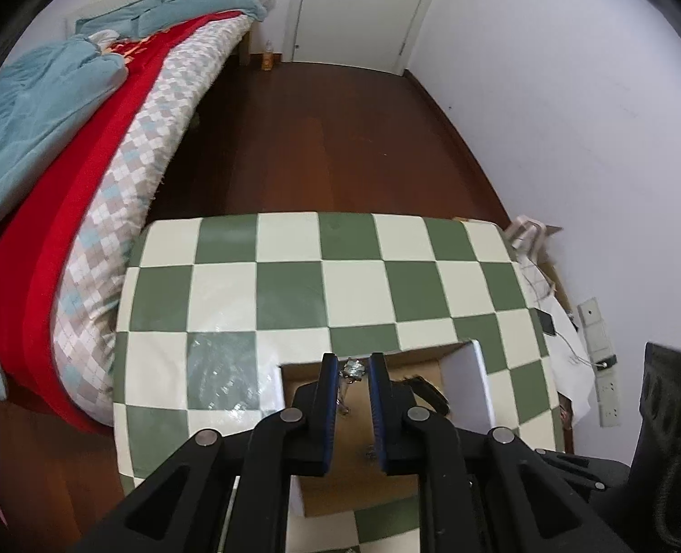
Judging by depth only, is the spot at (565, 382) nearer to the viewer than the spot at (147, 457)?
Answer: No
The small silvery pendant located at (354, 369) is how far from the spot at (305, 211)? (in inches)
Answer: 33.2
the small silvery pendant located at (354, 369) or the spot at (230, 416) nearer to camera
Answer: small silvery pendant located at (354, 369)
Identify whichever of the spot at (257, 143) and the spot at (307, 453) lies farther from the camera.
Answer: spot at (257, 143)
What's the depth to the spot at (279, 266)? (in inches)
Answer: 12.2
